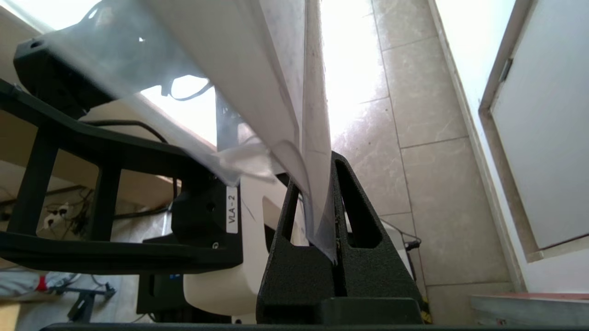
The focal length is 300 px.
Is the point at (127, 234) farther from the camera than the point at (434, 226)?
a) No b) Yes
b)
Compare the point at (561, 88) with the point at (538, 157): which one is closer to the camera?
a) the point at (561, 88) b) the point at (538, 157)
a)
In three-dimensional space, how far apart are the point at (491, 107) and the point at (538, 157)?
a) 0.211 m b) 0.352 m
b)
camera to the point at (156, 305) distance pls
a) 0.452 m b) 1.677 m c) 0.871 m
a)
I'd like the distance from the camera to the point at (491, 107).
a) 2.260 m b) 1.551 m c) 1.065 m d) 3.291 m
c)
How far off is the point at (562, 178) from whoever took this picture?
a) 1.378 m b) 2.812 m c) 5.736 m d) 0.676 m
d)
